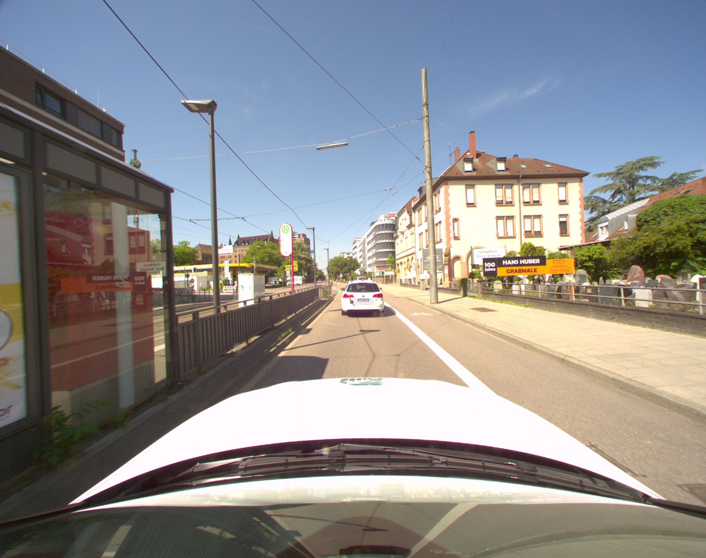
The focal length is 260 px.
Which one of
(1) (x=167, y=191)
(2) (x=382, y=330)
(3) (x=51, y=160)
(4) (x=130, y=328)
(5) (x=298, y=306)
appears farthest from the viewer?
(5) (x=298, y=306)

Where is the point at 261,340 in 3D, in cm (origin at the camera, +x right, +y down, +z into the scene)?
(-212, 138, 580)

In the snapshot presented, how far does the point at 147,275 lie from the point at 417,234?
3710cm

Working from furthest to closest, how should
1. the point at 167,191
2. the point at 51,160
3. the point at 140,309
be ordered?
1. the point at 167,191
2. the point at 140,309
3. the point at 51,160

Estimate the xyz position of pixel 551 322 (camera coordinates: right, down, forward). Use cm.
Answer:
(528, 120, 722)

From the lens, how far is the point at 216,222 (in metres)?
4.84

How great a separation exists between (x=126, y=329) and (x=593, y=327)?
342 inches

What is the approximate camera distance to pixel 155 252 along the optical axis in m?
3.34

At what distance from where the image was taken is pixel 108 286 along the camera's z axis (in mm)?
2661

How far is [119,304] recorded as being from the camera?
2682 mm

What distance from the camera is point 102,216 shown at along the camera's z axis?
8.32 ft

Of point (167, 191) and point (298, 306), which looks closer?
point (167, 191)

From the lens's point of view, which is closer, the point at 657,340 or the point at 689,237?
the point at 657,340

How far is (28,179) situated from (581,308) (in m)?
10.9

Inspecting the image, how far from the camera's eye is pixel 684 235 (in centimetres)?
1348

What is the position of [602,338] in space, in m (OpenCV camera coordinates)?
(4.95, 1.22, 5.34)

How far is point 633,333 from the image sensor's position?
219 inches

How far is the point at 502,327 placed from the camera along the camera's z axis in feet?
23.0

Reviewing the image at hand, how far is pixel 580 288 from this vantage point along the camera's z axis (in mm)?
9662

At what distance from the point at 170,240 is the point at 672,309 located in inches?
374

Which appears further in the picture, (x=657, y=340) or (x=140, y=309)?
(x=657, y=340)

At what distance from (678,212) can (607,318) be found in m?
13.1

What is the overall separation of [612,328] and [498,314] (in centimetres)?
308
